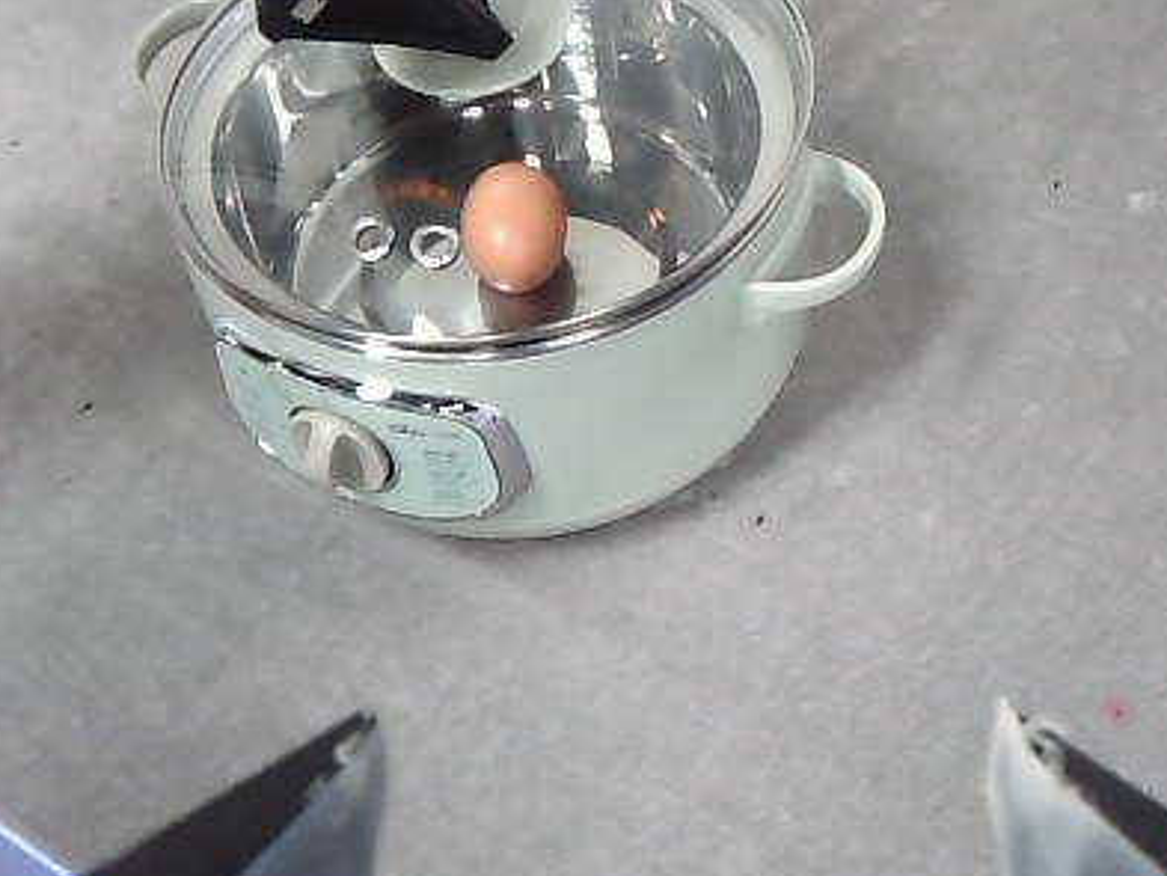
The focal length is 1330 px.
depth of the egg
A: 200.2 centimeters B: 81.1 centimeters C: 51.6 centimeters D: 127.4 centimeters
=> C
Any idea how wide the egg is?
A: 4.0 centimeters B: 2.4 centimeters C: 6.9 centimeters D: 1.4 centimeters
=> A
